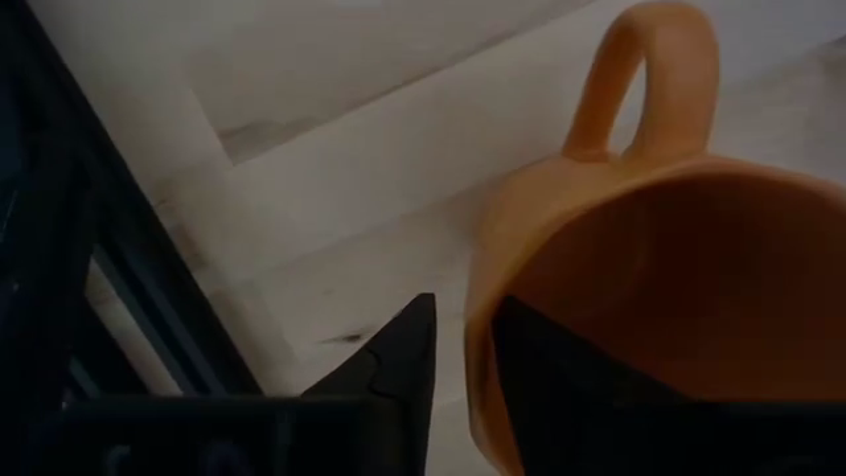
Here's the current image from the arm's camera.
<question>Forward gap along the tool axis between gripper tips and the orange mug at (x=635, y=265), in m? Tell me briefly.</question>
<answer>Estimated 0.042 m.</answer>
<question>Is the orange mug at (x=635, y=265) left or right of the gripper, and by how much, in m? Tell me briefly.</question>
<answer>From here, 0.064 m right.</answer>
